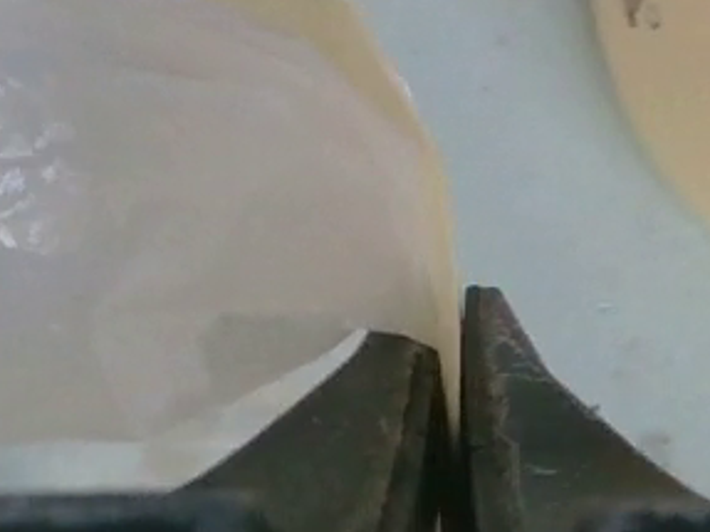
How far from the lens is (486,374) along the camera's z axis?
104 mm

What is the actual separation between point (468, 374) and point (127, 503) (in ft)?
0.244

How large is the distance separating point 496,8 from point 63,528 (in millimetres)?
288

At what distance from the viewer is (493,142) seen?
303mm

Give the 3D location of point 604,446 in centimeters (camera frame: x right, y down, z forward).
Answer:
(2.1, 1.5, 8.7)

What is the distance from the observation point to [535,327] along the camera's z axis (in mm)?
301

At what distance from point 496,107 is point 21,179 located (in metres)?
0.132

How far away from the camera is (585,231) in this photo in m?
0.305

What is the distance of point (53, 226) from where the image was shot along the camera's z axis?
245 millimetres

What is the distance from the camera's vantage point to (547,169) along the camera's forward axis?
0.305 meters

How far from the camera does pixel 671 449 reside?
30.4 centimetres

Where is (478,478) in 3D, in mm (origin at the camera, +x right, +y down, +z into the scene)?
(10, 16, 82)

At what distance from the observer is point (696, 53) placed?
235 mm

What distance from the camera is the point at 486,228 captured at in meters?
0.302

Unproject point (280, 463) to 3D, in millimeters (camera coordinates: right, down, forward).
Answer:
(-5, 15, 86)
